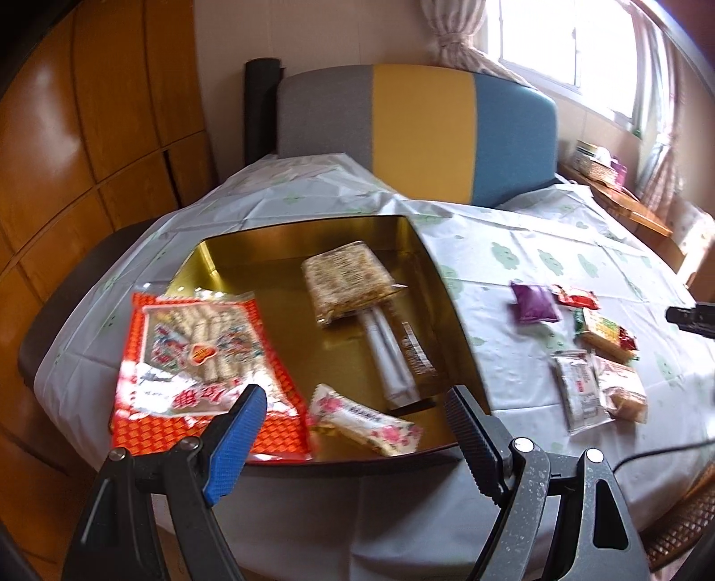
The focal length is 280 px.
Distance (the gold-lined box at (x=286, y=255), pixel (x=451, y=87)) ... 90.9 centimeters.
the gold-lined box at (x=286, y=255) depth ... 35.2 centimeters.
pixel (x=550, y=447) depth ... 16.2 centimeters.
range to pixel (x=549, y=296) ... 25.3 centimeters.
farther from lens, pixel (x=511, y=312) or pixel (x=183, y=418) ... Pixel (x=511, y=312).
